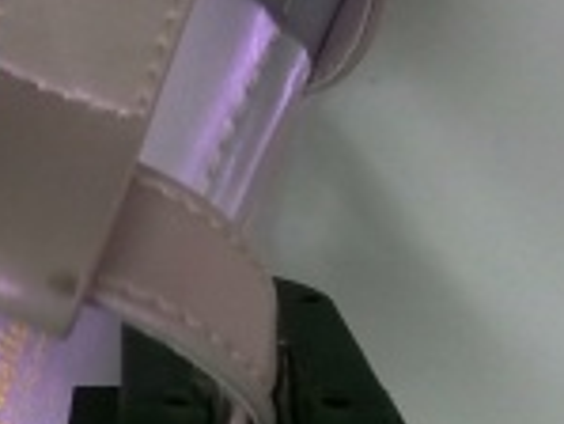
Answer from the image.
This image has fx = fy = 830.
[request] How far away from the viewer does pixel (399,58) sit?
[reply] ~13.3 centimeters.
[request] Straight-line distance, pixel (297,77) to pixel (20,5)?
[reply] ~3.8 centimeters.
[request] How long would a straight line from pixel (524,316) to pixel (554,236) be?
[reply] ~1.4 centimeters.
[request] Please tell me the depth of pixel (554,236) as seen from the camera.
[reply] ~14.1 centimeters.
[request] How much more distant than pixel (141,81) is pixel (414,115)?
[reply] ~5.5 centimeters.
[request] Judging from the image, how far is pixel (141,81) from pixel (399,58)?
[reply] ~6.3 centimeters.
